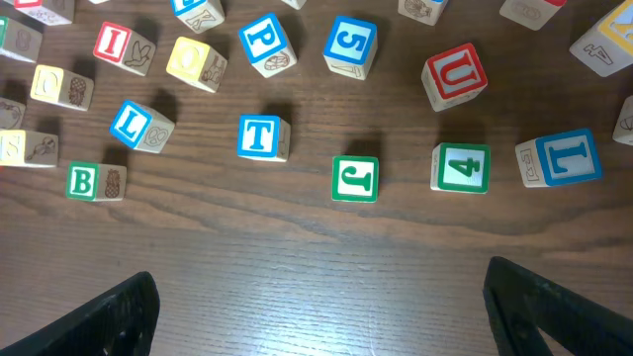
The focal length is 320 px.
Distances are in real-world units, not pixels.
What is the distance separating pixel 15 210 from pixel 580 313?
16.63 inches

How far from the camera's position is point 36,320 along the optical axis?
0.979 feet

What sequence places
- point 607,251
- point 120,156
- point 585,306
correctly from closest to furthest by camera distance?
point 585,306, point 607,251, point 120,156

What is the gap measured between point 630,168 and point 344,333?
0.730 feet

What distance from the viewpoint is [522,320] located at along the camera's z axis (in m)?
0.080

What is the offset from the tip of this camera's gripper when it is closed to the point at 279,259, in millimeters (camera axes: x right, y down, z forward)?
(-26, 31, 158)

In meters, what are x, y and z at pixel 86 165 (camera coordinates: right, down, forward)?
(-0.184, -0.009, 0.258)

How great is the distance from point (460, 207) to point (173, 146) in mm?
235

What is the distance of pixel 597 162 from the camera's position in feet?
0.602

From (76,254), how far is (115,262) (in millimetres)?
43

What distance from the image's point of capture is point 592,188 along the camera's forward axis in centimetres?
21.0

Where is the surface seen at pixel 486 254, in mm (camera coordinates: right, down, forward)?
(120, 55, 222)

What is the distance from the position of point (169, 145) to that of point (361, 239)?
0.181 metres

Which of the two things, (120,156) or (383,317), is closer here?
(383,317)

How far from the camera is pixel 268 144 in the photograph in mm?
226

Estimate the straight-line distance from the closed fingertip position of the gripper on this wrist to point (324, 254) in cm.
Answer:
15.3

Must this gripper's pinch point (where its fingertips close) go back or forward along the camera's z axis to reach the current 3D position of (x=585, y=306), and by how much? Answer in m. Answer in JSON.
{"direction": "back", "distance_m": 0.030}

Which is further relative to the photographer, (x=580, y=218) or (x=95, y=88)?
(x=95, y=88)

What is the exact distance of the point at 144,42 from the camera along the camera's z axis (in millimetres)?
271

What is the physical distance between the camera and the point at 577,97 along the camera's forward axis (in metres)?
0.215

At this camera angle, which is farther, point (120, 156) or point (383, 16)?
point (120, 156)

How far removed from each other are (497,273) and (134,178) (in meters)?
0.288

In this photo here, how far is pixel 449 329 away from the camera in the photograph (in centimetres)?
22.5

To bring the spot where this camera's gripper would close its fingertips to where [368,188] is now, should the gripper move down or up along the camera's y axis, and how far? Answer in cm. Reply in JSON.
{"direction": "up", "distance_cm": 2.7}

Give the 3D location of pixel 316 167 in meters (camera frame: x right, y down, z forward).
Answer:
(0.002, -0.007, 0.250)

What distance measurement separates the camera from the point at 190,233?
0.269 metres

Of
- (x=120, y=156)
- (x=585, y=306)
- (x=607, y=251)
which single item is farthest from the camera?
(x=120, y=156)
